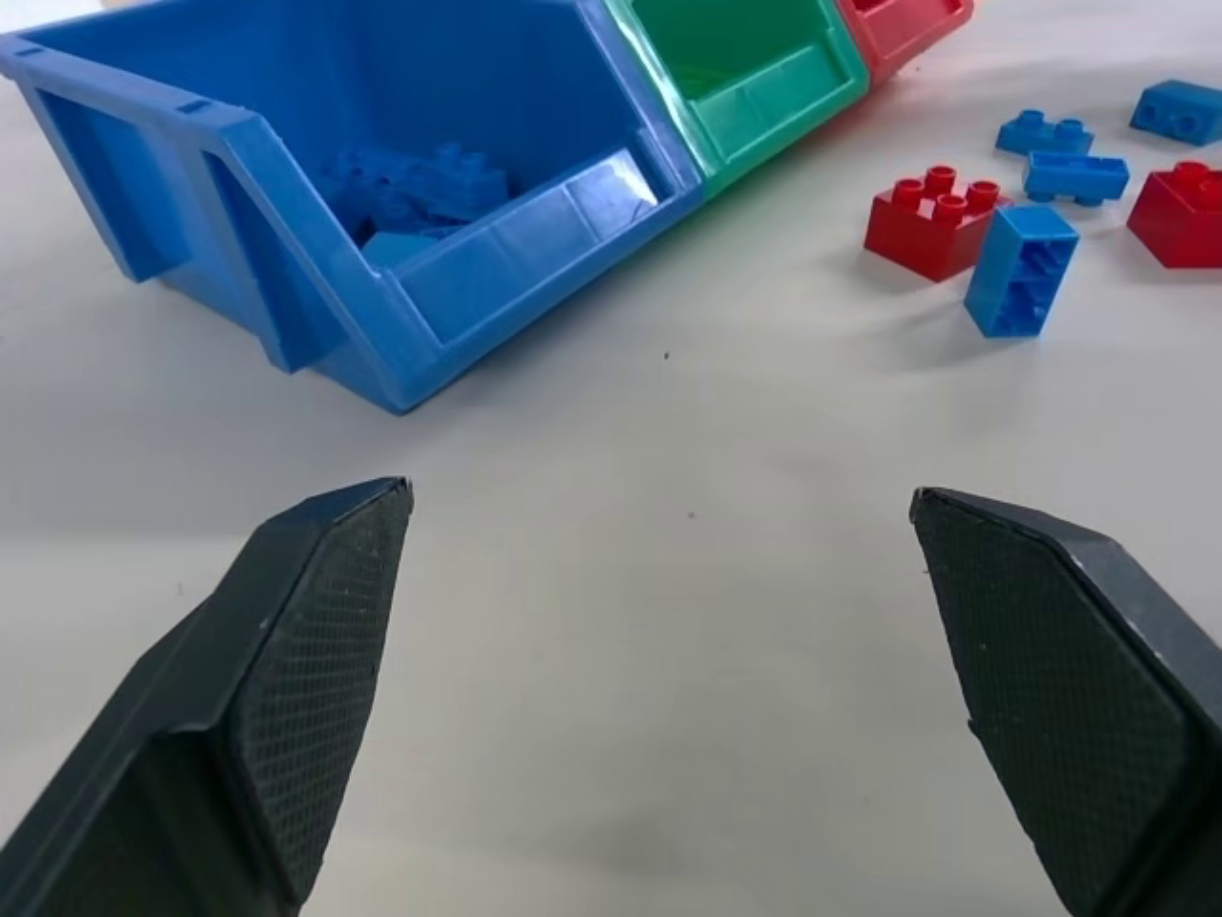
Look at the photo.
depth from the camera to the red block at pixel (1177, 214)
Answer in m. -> 0.248
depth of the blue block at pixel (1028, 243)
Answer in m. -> 0.208
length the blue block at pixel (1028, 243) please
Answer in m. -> 0.039
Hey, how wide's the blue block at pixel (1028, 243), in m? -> 0.024
